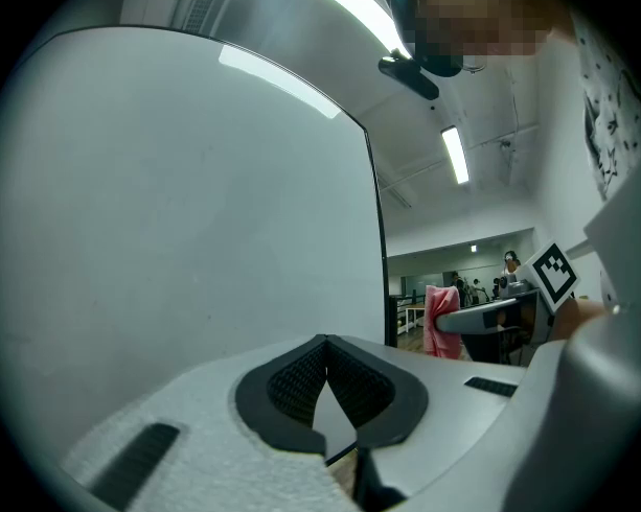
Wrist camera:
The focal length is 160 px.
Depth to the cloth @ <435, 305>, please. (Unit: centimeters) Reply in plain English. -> The cloth @ <435, 305> sits about 17 cm away.
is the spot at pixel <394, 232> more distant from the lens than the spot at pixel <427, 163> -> yes
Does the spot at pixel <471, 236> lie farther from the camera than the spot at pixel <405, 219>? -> no
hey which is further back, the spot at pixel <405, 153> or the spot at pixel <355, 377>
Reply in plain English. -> The spot at pixel <405, 153>.
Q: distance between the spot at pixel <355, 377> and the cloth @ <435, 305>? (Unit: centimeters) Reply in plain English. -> Best guess: 16 cm.
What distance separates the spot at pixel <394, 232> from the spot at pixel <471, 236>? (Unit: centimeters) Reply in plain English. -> Roughly 186 cm.
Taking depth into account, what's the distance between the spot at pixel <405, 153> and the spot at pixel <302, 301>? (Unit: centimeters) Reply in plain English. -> Straight line: 313 cm.
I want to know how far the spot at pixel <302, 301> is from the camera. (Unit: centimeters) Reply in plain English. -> 21 cm from the camera.
